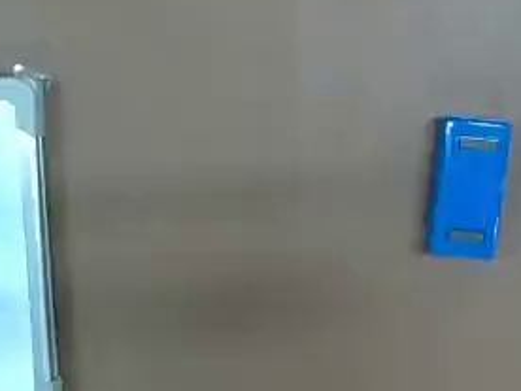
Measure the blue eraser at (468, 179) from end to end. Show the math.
Actual size ~ 10.5 cm
Endpoints: (462, 255), (474, 120)
Size in the image = sqrt((474 - 462)**2 + (255 - 120)**2) = 136 px
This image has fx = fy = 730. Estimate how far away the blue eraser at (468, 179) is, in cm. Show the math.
Distance from the camera = focal length * actual size / size in the image = 730 * 10.5 / 136 = 56.4 cm
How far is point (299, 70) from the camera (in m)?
0.58
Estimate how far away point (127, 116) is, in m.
0.59
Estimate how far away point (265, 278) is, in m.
0.61
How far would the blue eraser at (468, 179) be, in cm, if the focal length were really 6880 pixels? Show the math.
Distance from the camera = focal length * actual size / size in the image = 6880 * 10.5 / 136 = 531.2 cm
